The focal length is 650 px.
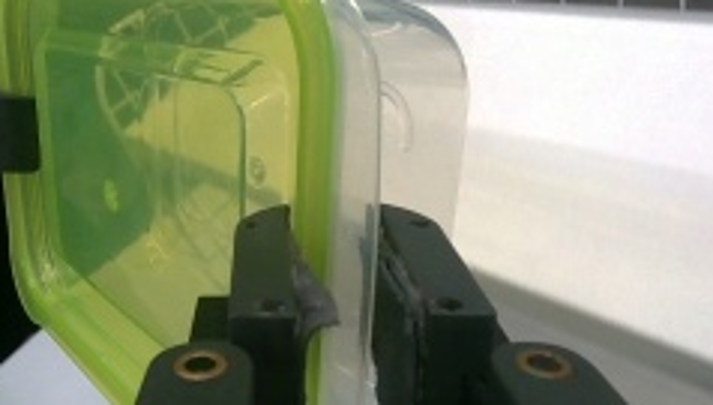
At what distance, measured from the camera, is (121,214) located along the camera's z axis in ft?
0.605

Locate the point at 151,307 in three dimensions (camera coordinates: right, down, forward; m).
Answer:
(-0.061, 0.031, 0.188)

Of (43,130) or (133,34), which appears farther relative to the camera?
(43,130)

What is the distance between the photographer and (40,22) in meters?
0.179

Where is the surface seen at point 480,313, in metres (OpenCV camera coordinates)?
(0.014, 0.012, 0.074)

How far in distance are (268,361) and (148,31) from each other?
0.117 m

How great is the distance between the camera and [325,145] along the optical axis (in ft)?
0.294

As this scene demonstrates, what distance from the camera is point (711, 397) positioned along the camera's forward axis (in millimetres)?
355

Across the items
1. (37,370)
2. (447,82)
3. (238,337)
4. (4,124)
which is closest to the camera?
(238,337)

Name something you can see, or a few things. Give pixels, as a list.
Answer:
- clear tub wall (414, 91)

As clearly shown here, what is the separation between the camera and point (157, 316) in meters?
0.187

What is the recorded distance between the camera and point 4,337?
1172 millimetres

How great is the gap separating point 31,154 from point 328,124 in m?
0.142

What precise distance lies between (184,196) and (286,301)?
0.106m

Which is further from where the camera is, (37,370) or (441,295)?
(37,370)

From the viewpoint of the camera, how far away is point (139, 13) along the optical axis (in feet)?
0.529

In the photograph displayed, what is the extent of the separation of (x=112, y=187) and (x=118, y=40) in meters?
0.043

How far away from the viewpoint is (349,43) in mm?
89
